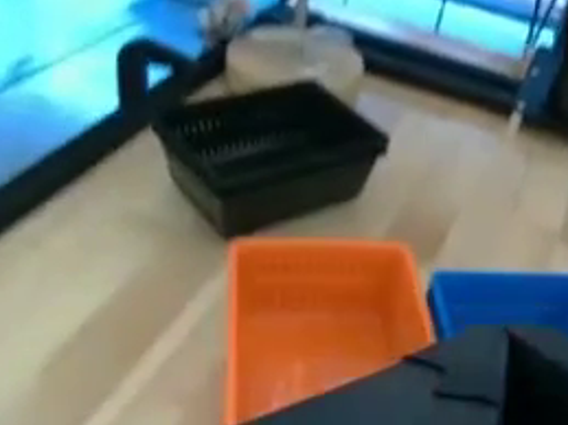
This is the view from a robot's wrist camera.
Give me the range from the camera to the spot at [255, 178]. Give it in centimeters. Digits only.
53.3

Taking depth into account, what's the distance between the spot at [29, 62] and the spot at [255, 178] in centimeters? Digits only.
225.2

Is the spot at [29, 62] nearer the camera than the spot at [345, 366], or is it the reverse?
spot at [345, 366]

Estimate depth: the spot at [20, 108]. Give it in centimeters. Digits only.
238.7

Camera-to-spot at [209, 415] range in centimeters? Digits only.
43.7

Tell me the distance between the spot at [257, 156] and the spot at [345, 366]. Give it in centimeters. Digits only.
24.5

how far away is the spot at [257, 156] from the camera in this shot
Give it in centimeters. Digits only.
64.3

